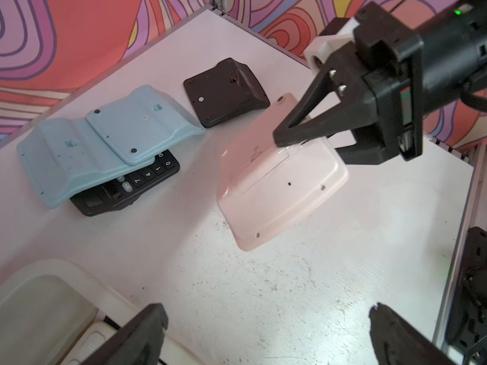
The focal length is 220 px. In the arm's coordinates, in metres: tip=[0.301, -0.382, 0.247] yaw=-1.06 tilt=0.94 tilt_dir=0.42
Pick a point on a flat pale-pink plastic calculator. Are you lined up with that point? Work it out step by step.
Flat pale-pink plastic calculator: at (276, 190)
Where the gripper would land if it went straight down: (246, 313)
Error right in the picture ≈ 0.015 m
Error up in the picture ≈ 0.087 m
Picture right, in the arm's axes = (cos(yaw), sin(yaw)) = (cos(-1.06), sin(-1.06)) = (0.489, -0.872)
Picture up, in the arm's axes = (-sin(yaw), cos(yaw)) = (0.872, 0.489)
Move = error right · picture right + error up · picture up = 0.015 · (0.489, -0.872) + 0.087 · (0.872, 0.489) = (0.083, 0.029) m
New position = tip + move = (0.301, -0.382) + (0.083, 0.029) = (0.384, -0.353) m
Distance to move = √(0.083² + 0.029²) = 0.088 m
Lined up (within 0.02 m)? 0.088 ≥ 0.02, so no
